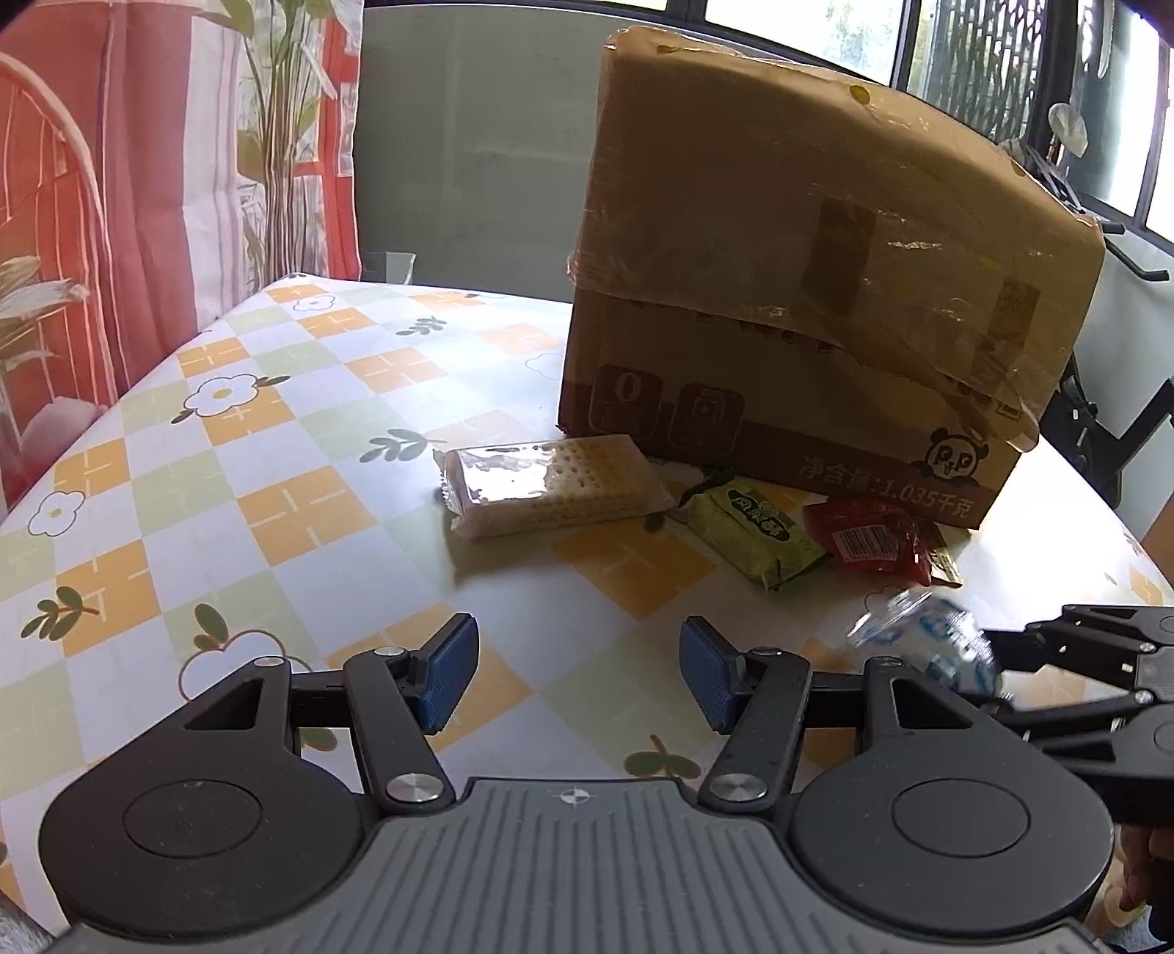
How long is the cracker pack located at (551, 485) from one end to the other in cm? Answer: 10.3 centimetres
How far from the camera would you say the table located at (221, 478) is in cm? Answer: 24.8 centimetres
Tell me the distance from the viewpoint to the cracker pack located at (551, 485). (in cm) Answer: 25.1 centimetres
